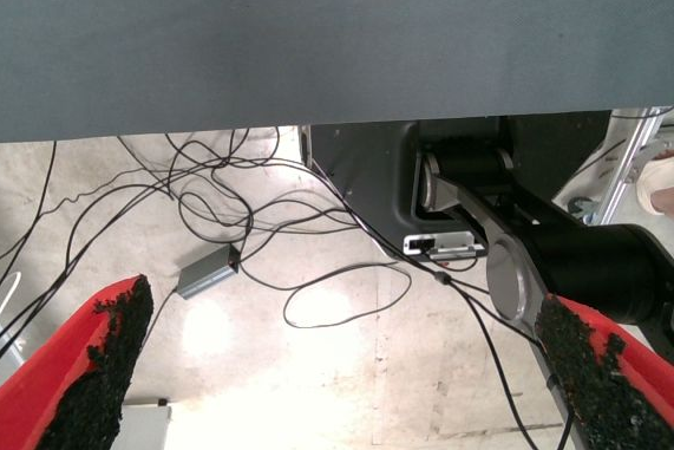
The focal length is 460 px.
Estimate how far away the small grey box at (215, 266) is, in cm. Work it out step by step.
Actual size ≈ 21.3 cm
Edge pixels: (177, 287), (239, 254)
Size in the image = √((239 − 177)² + (287 − 254)²) = 70 px
Depth = focal length × actual size / size in the image = 460 × 21.3 / 70 = 140.0 cm
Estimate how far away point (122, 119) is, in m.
0.25
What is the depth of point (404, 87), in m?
0.24
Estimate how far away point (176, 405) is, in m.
1.89
